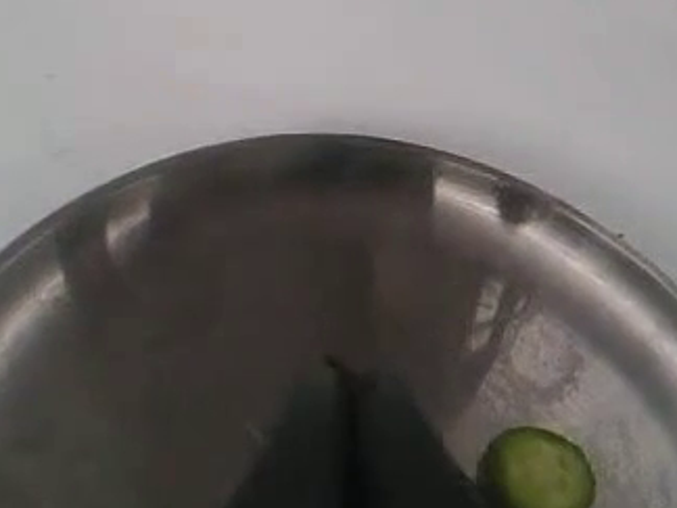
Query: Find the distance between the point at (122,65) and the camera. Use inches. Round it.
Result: 11in
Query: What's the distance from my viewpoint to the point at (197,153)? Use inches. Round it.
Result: 11in
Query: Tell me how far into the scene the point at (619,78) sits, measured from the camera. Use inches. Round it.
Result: 14in
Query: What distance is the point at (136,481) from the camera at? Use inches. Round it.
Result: 9in
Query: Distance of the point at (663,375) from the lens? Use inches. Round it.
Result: 12in
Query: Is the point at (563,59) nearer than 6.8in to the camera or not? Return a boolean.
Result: false
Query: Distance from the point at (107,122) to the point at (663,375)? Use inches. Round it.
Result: 7in
